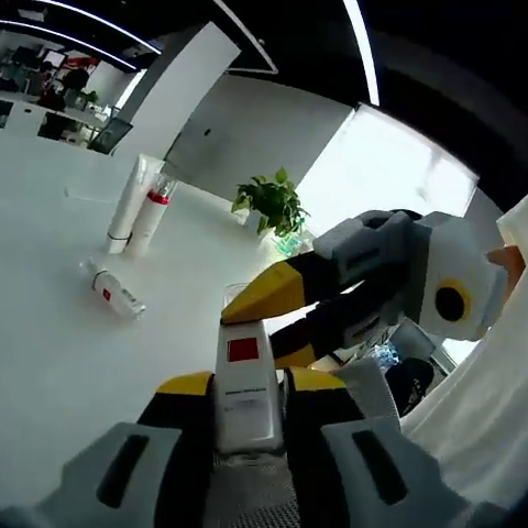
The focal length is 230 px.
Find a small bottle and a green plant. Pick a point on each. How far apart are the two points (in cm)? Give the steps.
Small bottle: at (105, 283), depth ≈ 26.8 cm
Green plant: at (275, 198), depth ≈ 109.5 cm
Difference across the image ≈ 46.6 cm
Depth difference = 109.5 − 26.8 = 82.7 cm
Total distance = √(difference across the image² + depth difference²) = √(46.6² + 82.7²) = 94.9 cm
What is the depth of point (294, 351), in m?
0.132
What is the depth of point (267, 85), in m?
2.663
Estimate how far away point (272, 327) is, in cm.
49.7
